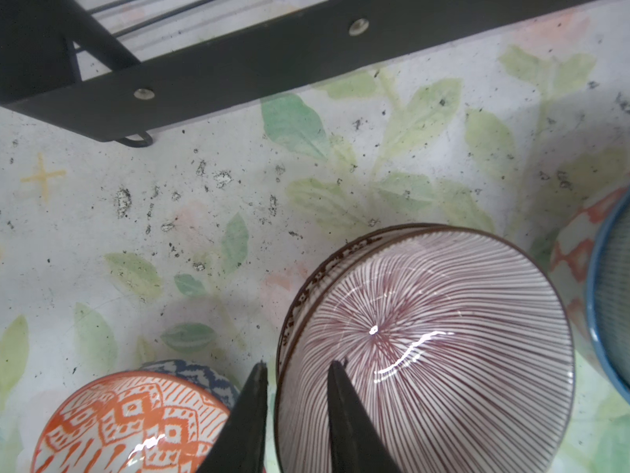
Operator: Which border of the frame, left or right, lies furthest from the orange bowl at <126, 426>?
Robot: Right
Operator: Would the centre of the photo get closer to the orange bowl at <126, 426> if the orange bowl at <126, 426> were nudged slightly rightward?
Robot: Yes
